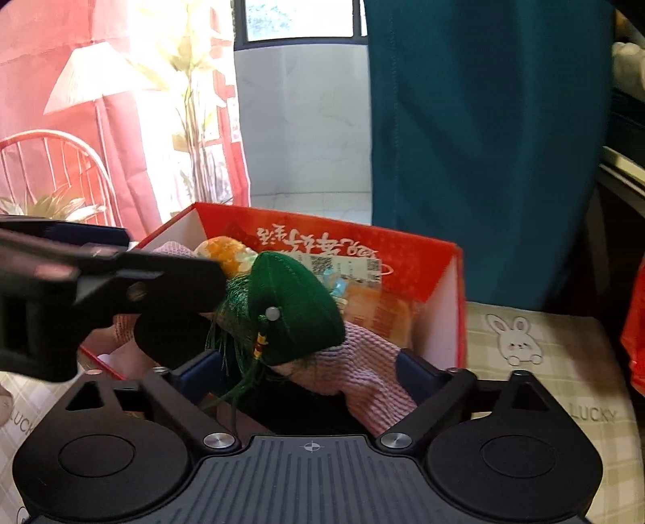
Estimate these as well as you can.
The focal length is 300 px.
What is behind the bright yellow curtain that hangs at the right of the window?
That curtain is teal, not yellow.

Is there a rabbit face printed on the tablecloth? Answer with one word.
Yes

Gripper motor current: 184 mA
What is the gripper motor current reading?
184 mA

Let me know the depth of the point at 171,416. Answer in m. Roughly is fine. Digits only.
0.06

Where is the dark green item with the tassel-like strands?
It is in the red box.

